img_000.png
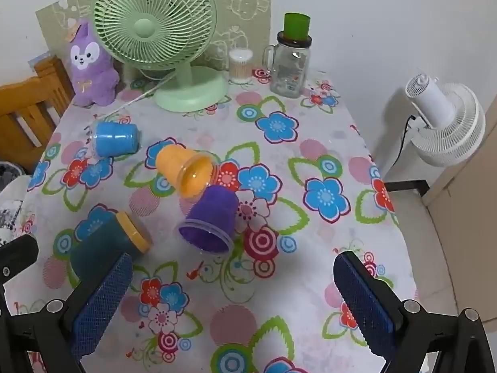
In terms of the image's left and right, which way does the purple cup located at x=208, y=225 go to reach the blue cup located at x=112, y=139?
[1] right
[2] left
2
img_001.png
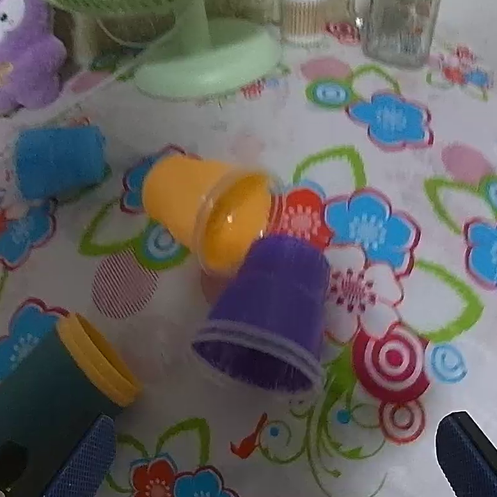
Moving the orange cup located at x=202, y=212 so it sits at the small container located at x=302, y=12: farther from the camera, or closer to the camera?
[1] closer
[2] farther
2
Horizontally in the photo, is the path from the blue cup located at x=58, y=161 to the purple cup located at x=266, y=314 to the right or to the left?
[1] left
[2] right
2
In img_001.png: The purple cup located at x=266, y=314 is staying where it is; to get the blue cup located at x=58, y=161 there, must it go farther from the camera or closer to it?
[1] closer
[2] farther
1
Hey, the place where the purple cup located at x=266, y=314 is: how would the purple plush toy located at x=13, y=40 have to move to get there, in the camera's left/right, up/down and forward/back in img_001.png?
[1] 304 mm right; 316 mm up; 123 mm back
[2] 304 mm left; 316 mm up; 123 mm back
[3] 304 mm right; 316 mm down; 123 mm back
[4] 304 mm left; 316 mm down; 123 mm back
3
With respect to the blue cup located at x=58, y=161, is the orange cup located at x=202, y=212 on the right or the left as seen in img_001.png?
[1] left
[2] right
2
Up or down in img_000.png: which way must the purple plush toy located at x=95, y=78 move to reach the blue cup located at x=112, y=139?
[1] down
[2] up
1
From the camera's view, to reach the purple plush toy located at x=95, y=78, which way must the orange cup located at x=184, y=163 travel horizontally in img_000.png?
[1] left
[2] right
1
